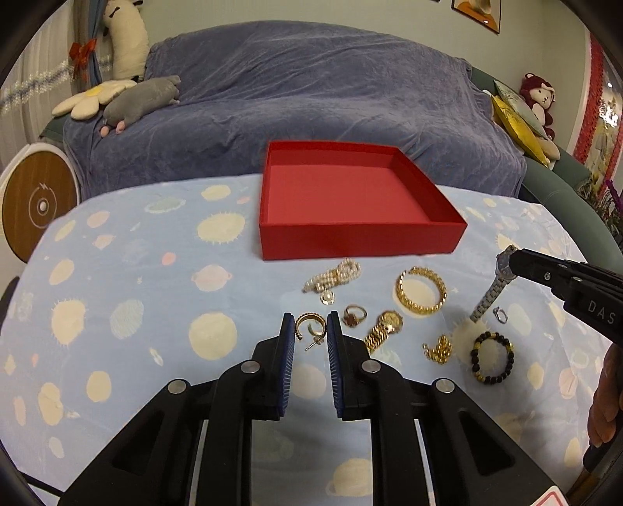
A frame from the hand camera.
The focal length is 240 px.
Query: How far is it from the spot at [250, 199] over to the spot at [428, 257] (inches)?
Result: 10.1 in or so.
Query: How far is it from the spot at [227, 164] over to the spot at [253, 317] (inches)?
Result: 29.0 in or so.
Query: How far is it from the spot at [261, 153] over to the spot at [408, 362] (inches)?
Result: 30.9 in or so.
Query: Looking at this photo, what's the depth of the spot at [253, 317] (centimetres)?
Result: 20.7 cm.
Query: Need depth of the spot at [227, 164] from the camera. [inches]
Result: 30.5 in, roughly.
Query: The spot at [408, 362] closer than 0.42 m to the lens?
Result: yep
